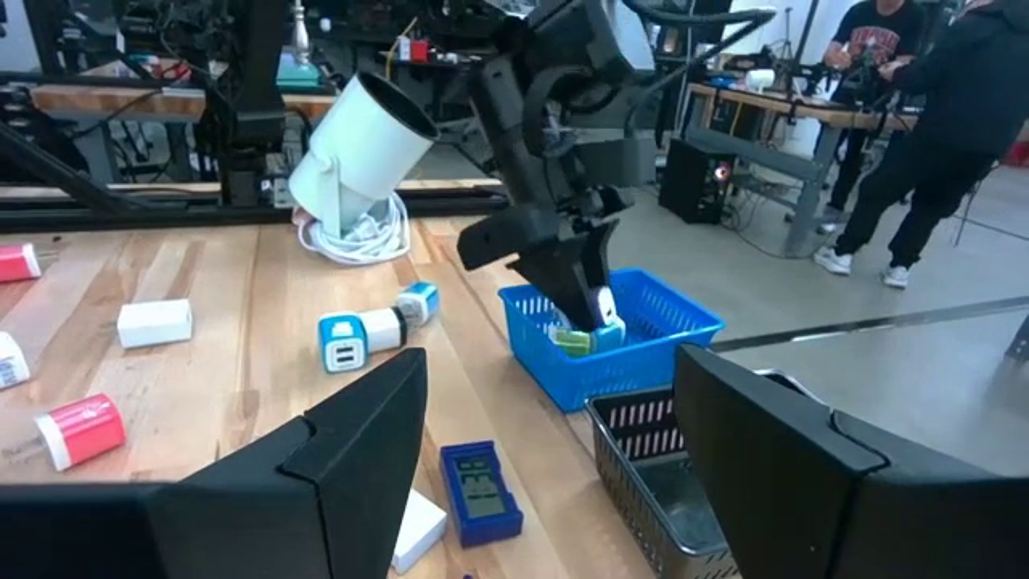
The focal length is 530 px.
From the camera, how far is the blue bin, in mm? about 462mm
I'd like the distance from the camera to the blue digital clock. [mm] about 296mm
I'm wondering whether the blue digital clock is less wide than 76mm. yes
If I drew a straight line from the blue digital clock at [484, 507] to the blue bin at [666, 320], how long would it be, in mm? about 244mm
